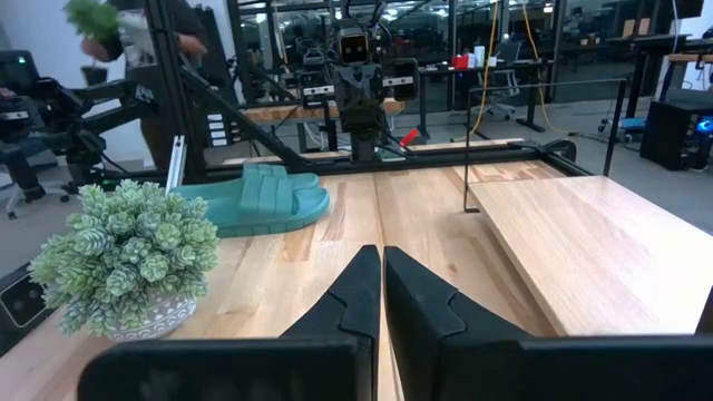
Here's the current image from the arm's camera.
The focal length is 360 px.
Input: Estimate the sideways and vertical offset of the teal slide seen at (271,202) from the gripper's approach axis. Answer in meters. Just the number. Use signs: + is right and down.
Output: [-0.134, 0.134]
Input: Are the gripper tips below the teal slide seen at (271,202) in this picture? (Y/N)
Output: Y
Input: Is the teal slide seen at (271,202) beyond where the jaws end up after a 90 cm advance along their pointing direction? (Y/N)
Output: N
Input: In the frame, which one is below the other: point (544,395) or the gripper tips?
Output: point (544,395)
